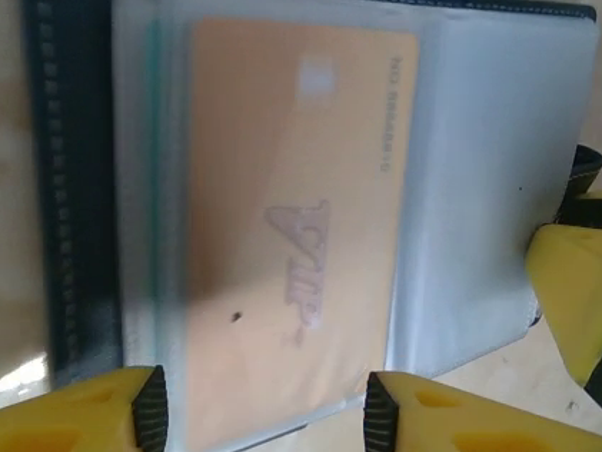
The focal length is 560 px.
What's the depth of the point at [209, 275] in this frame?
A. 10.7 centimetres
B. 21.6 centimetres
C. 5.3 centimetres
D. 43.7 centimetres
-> A
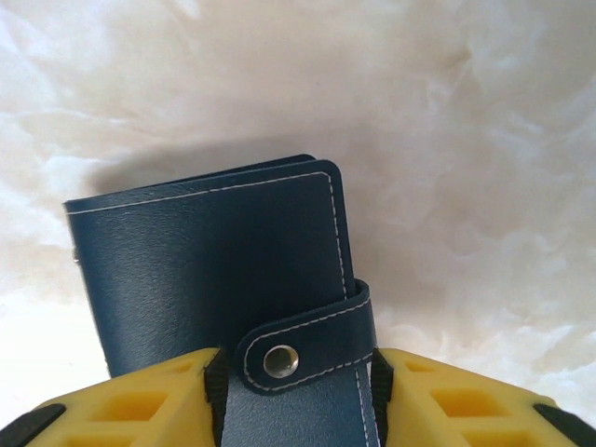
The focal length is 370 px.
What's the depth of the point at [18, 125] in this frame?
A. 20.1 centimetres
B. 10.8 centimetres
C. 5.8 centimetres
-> B
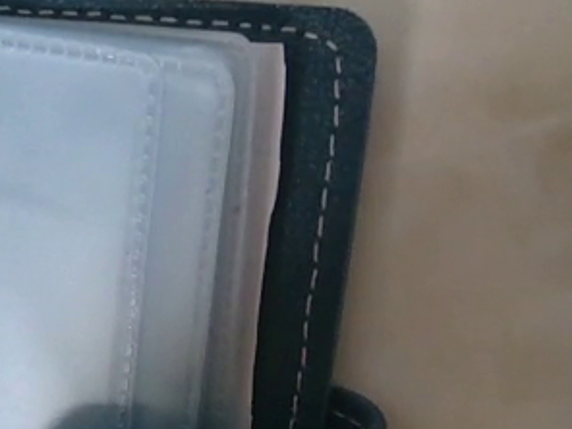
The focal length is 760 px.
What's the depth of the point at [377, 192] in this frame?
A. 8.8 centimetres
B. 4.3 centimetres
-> A
